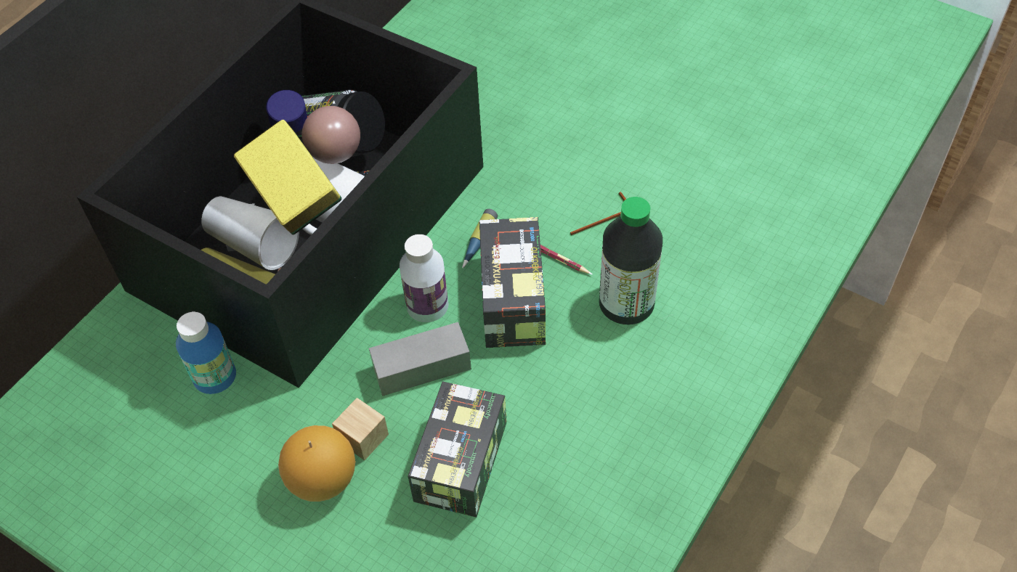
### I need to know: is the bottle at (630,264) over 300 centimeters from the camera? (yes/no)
no

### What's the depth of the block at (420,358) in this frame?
123 centimeters

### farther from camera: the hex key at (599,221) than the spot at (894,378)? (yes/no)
no

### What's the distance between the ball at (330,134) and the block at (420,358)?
28 centimeters

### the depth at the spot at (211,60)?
164 centimeters

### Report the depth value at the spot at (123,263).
127 centimeters

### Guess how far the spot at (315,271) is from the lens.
118 centimeters

